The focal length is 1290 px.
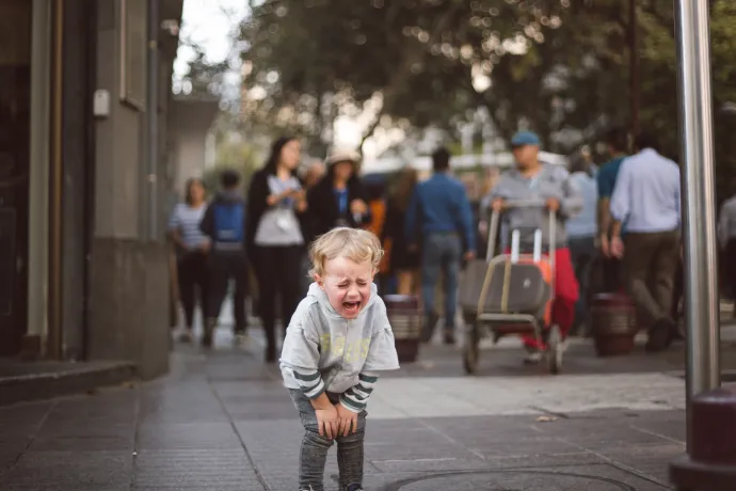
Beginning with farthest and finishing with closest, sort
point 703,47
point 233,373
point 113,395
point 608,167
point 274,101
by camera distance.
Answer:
1. point 274,101
2. point 608,167
3. point 233,373
4. point 113,395
5. point 703,47

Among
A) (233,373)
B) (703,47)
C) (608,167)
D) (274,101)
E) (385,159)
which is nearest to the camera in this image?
(703,47)

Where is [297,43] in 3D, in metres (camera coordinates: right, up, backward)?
(-1.16, 3.29, -20.94)

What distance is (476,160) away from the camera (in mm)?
36844

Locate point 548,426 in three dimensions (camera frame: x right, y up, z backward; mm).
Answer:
(975, -975, -6934)

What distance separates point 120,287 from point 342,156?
3246 mm

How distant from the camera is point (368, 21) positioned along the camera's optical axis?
65.4 feet

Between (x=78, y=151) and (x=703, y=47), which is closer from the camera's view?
(x=703, y=47)

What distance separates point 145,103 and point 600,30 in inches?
300

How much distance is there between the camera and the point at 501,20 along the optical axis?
50.7 feet

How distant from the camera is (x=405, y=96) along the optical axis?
22156 millimetres

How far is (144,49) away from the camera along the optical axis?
10125mm

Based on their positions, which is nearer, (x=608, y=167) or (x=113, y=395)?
(x=113, y=395)

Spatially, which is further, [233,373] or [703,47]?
[233,373]

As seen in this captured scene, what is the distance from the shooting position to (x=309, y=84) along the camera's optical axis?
2206 centimetres

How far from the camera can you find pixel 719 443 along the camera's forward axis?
3451 mm

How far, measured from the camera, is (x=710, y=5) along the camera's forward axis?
4.57 metres

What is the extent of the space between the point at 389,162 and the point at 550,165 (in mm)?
23473

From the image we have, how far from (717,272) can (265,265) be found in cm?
717

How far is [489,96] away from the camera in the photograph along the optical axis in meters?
23.2

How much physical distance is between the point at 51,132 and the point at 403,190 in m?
6.25

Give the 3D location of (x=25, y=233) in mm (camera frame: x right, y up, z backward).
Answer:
(-2463, 88, -9234)

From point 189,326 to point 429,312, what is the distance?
282cm
